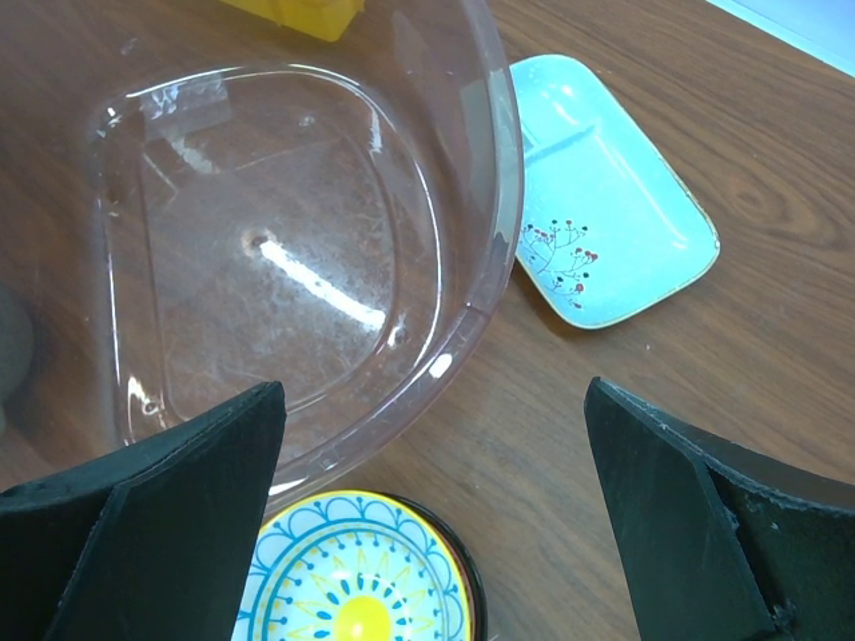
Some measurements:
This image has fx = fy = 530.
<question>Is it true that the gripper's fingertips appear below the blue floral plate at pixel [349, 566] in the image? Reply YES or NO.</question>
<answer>NO</answer>
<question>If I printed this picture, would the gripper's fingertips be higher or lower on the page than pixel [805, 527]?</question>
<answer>higher</answer>
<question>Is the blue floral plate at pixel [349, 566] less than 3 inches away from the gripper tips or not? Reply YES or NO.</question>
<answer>NO</answer>
